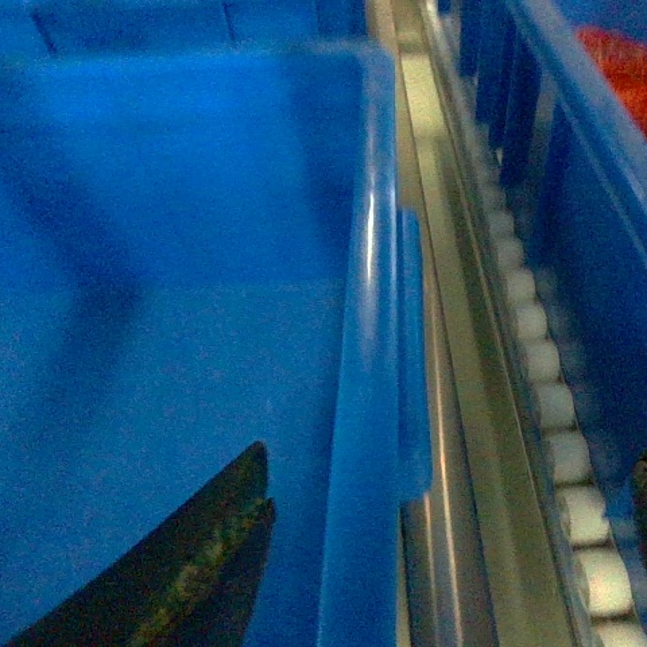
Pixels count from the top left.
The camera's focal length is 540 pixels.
Operator: L/R offset to the blue crate at 192,255 from the tips in cm? No need to be exact.
Robot: Looks like 15 cm left.
Operator: Along the approach axis only, how far from the fingertips to the blue crate at 192,255 in cm? No need to be exact.
Robot: Approximately 25 cm.
